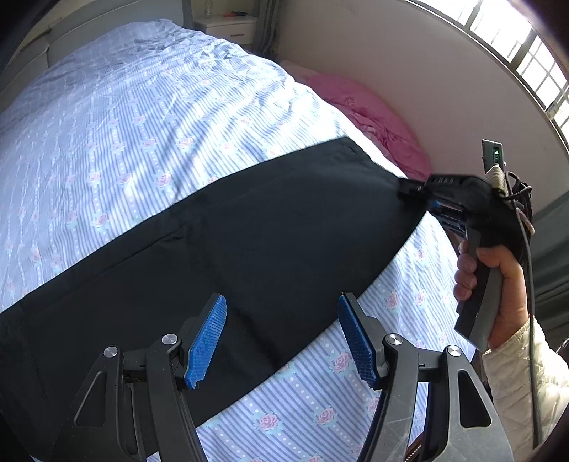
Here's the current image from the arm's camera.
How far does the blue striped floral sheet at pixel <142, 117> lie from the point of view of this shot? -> 28.4 cm
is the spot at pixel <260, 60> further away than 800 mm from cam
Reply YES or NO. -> NO
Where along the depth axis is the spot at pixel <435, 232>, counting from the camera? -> 30.5 cm
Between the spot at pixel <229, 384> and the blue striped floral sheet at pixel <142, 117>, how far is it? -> 42.3 cm
